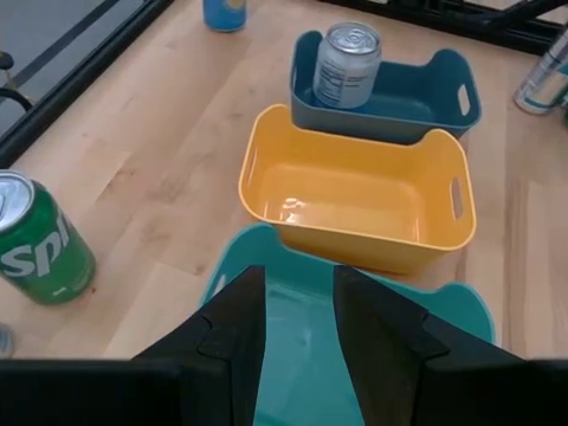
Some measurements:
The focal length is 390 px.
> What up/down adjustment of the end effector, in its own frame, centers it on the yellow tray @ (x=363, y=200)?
down: 3.0 inches
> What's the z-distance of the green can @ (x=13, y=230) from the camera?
10.1 inches
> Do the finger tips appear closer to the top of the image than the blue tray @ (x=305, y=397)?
yes
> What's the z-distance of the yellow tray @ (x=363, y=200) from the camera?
17.1 inches
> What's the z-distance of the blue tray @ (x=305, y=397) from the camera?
12.5 inches
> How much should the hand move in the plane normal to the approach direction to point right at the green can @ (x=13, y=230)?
left: 7.2 inches, down: 1.6 inches
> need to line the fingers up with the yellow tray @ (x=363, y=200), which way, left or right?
right
